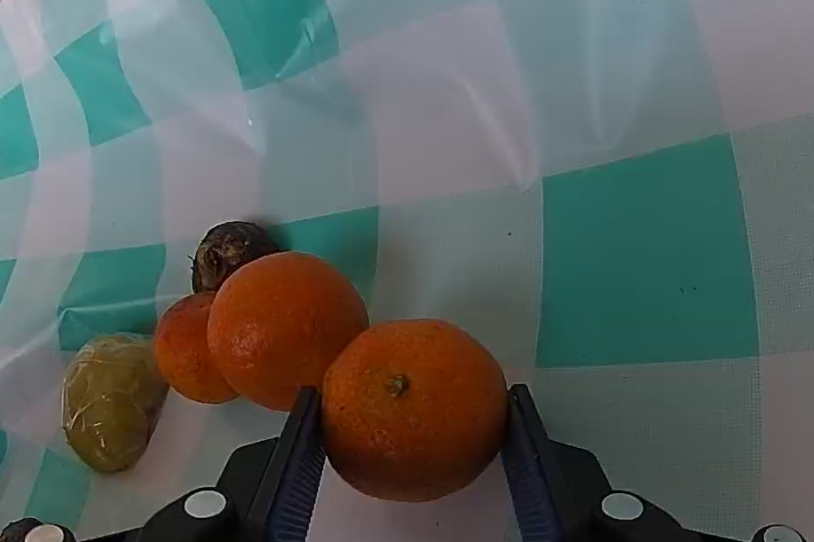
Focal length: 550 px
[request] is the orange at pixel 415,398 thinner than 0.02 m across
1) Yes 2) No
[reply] 2) No
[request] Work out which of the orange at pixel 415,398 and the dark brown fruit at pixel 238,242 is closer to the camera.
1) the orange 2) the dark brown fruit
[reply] 1) the orange
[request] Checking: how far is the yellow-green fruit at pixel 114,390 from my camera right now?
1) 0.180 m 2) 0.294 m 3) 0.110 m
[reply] 1) 0.180 m
